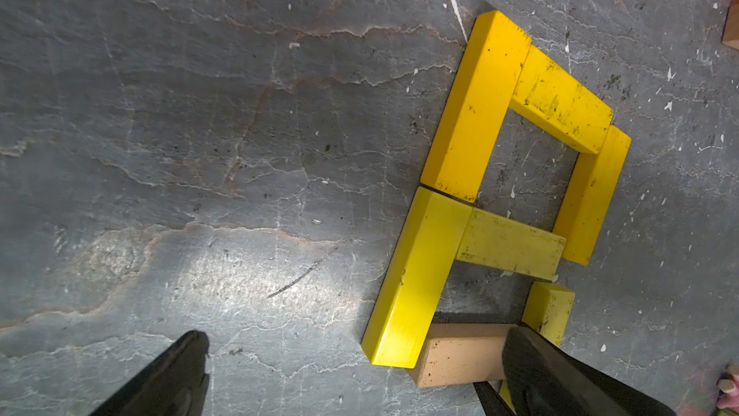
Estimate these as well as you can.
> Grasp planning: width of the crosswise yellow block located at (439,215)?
1.3 inches
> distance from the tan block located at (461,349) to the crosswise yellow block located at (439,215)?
3.3 inches
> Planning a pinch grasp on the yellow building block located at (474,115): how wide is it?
1.3 inches
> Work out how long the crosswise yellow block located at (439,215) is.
3.5 inches
